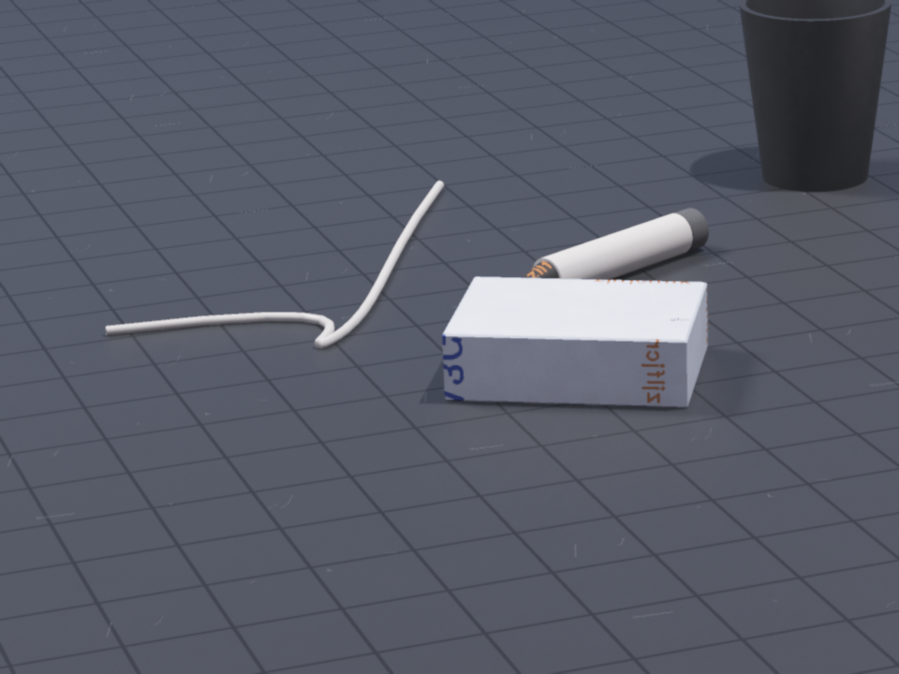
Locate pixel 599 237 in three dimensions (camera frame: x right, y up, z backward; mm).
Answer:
(68, 45, -1459)

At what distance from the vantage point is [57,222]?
1.51m

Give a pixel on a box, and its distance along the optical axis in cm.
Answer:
(576, 342), 124.9 cm

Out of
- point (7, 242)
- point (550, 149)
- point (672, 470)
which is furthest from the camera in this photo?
point (550, 149)

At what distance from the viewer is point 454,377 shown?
4.145 ft

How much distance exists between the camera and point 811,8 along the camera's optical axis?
153.9cm

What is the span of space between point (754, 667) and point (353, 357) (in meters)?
0.34

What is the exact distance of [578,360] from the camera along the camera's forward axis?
1.25 m

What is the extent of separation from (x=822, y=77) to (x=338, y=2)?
1.604ft

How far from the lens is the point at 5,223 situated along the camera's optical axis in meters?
1.51

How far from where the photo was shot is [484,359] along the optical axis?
125.9 centimetres

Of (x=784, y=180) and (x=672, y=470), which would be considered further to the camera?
(x=784, y=180)

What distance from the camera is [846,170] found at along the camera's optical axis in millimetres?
1510

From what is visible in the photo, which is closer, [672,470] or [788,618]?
[788,618]

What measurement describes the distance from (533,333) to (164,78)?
21.75 inches

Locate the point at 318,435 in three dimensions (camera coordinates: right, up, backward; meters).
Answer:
(-0.050, -0.038, -1.237)

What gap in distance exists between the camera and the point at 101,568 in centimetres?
112.4

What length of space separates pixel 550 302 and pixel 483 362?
4.6cm
